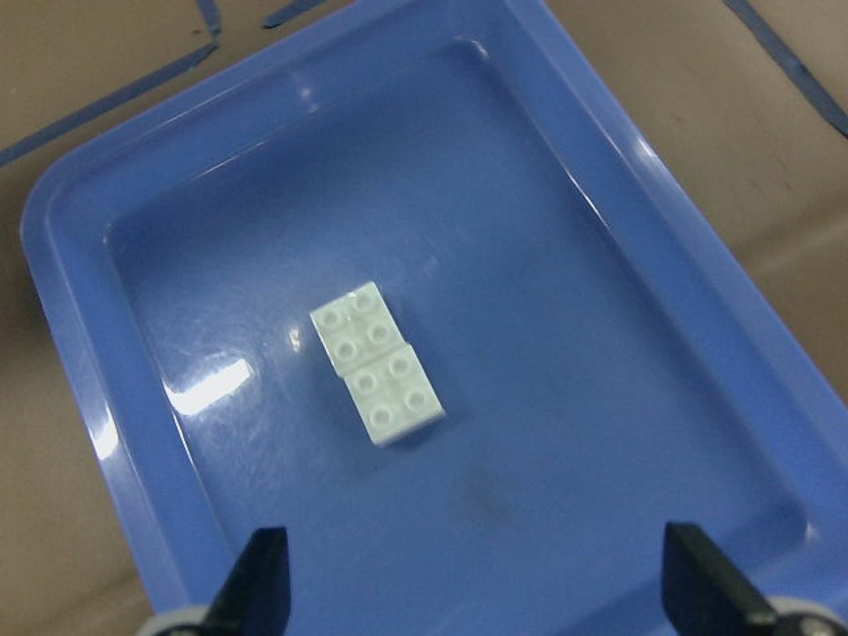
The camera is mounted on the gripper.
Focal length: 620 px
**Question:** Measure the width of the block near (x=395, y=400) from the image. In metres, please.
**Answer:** 0.031 metres.

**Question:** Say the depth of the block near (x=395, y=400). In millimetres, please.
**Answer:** 256 millimetres.

